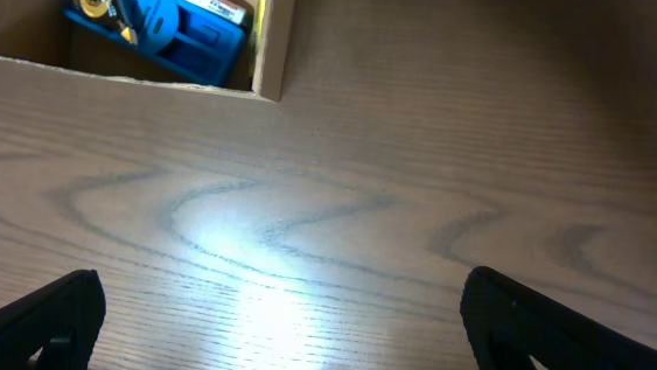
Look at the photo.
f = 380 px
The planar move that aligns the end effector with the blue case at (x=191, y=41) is 6.9cm left and 3.3cm up.
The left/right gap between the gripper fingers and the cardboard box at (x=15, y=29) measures 18.8cm left.
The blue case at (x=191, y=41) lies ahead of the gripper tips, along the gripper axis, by 22.7cm.
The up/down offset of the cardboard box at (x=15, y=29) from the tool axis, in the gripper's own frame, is 4.4cm up.
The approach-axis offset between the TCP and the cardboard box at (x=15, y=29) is 20.4cm.
